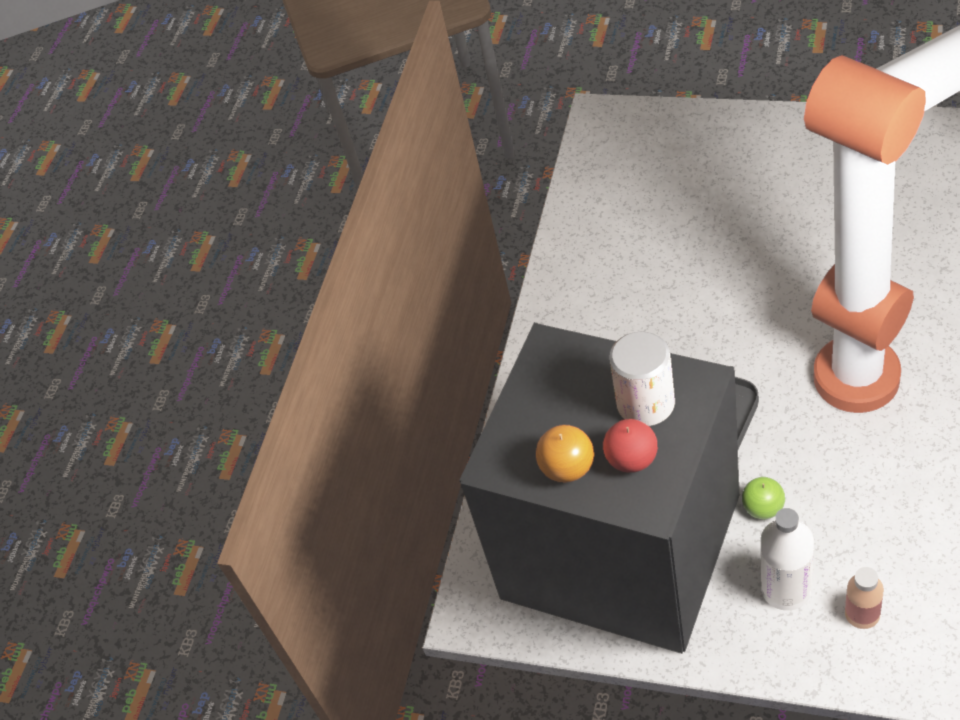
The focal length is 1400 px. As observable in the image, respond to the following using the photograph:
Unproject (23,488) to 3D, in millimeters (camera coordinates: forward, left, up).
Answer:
(3170, 1030, -290)

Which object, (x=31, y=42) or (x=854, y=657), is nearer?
(x=854, y=657)

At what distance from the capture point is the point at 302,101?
3.80 m

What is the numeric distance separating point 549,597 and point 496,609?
10.3 cm

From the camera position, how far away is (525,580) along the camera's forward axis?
1955mm

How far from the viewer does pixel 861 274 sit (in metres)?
1.90

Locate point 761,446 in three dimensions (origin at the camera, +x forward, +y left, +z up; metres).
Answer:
(2.124, -0.426, -0.131)

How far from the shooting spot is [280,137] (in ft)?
12.22

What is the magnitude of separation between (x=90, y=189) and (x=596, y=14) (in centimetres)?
143.6

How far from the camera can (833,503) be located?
6.715 feet

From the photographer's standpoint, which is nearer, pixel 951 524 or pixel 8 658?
pixel 951 524

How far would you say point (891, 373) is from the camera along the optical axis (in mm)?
2122

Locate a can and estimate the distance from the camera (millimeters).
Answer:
[642,377], 1708 millimeters

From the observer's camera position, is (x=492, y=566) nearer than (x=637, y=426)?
No

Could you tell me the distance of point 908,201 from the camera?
7.745 feet

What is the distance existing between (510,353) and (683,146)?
0.53 metres

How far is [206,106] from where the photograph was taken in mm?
3851

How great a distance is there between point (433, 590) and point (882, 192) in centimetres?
140.4
